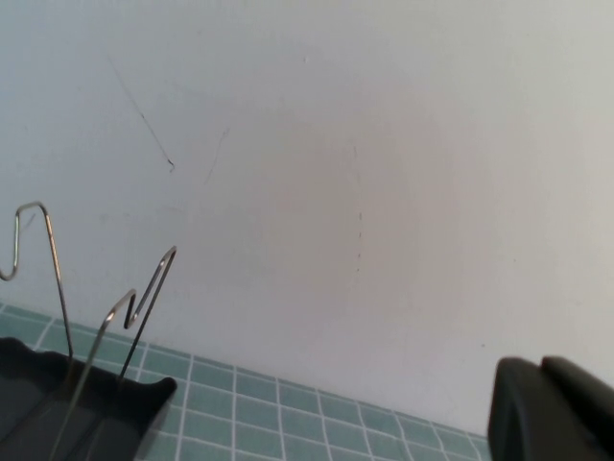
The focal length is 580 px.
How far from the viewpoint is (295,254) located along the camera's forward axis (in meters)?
0.610

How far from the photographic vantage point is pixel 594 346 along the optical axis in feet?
2.260

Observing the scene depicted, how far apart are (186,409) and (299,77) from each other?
330 mm

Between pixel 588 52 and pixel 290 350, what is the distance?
43.0cm

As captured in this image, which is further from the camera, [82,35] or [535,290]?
[535,290]

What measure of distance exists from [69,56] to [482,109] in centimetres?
39.2

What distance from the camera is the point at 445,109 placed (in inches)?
22.68

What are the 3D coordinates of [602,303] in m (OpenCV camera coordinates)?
(0.341, 0.070, 0.671)

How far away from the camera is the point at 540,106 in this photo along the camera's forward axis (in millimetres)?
585

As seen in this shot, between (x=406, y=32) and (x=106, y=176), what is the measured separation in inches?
12.46

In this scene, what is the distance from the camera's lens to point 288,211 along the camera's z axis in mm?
594

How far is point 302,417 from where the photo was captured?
60.6cm

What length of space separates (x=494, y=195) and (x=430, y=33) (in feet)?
0.587

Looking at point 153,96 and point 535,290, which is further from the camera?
point 535,290

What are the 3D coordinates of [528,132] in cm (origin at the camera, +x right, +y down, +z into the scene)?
(22.6, -11.2, 59.3)

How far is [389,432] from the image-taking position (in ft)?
2.116

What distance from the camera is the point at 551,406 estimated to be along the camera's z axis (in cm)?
9.4

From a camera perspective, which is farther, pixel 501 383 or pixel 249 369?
pixel 249 369

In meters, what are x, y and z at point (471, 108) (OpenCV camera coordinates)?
(0.165, -0.134, 0.578)

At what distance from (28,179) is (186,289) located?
0.185 m

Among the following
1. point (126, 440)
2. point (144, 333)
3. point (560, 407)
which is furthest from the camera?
point (144, 333)

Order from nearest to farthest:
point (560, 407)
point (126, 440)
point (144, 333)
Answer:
point (560, 407), point (126, 440), point (144, 333)

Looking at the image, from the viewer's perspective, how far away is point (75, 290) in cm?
60.1
